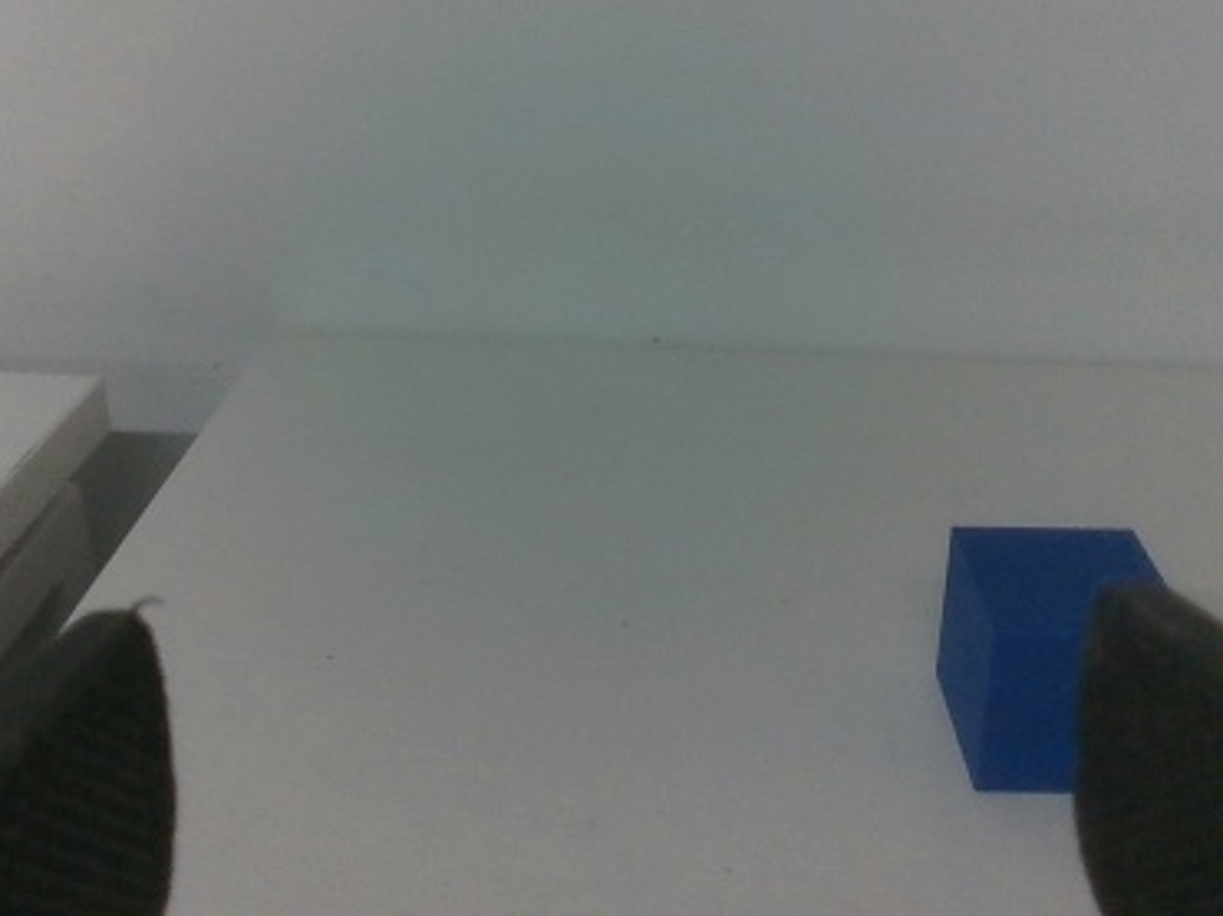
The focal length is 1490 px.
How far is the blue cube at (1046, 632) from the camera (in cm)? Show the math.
Actual size ≈ 7.1 cm
Opposite edges: (1033, 790), (1055, 527)
Apparent size = √((1055 - 1033)² + (790 - 527)²) = 264 px
Depth = focal length × actual size / apparent size = 1490 × 7.1 / 264 = 40.1 cm
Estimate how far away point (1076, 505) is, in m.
0.531
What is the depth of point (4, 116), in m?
0.637
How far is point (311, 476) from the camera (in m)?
0.550
